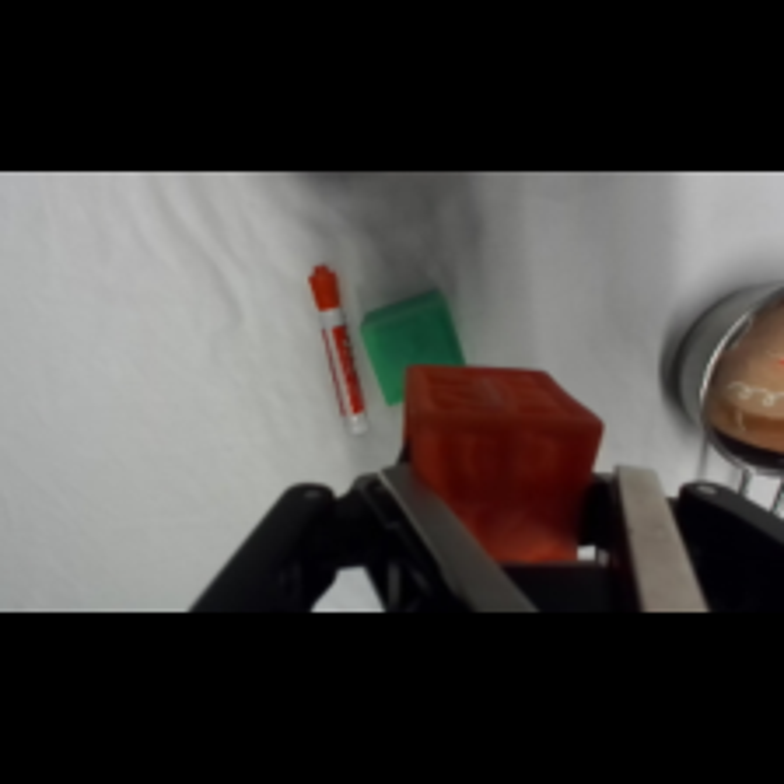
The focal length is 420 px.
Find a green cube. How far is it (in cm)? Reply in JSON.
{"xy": [414, 334], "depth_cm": 25.2}
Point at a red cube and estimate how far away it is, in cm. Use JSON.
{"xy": [502, 460], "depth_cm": 11.3}
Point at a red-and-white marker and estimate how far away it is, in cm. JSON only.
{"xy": [337, 344], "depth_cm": 29.3}
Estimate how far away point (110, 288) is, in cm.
29.7
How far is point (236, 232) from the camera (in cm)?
28.4
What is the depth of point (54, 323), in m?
0.306
